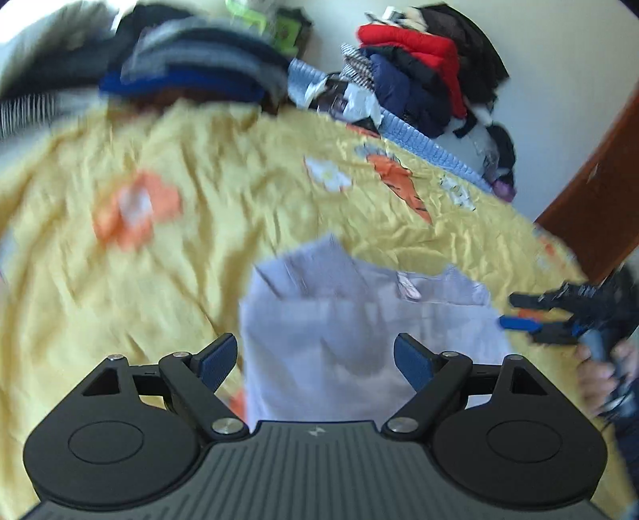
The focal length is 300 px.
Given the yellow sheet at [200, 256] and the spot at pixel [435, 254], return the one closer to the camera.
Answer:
The yellow sheet at [200, 256]
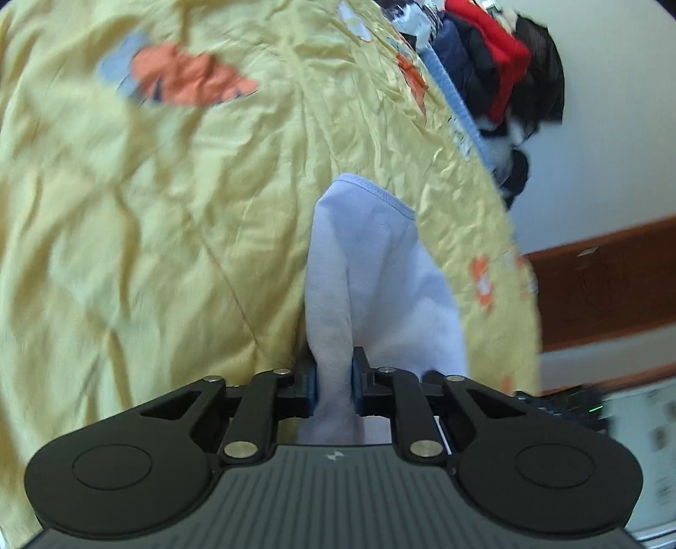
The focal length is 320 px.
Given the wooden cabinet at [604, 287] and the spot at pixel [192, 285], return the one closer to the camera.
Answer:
The spot at pixel [192, 285]
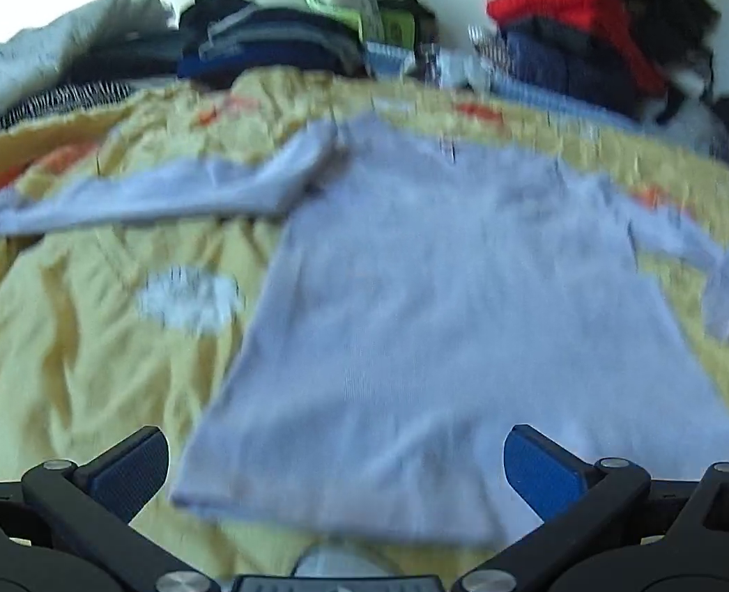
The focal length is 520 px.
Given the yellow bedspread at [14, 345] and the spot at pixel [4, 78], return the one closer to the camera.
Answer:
The yellow bedspread at [14, 345]
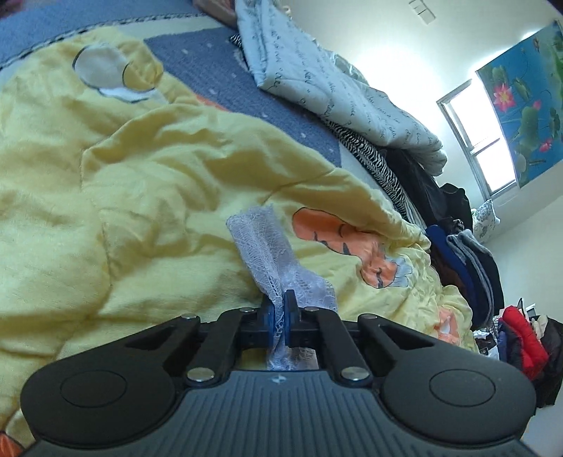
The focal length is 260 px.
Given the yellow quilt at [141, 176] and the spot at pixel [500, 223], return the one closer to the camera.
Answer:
The yellow quilt at [141, 176]
